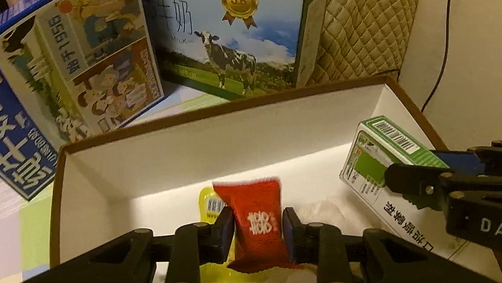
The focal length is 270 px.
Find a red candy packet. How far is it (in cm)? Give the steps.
Position in the image: (255, 202)
Endpoints: (248, 182), (265, 269)
Size in pixels = sqrt((265 - 248)**2 + (269 - 182)**2) = 89 px
True size ~ 5.2 cm
Distance = focal length * true size / size in pixels = 270 * 5.2 / 89 = 15.8 cm
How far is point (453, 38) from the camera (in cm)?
48.4
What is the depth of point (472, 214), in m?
0.087
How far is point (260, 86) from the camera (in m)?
0.345
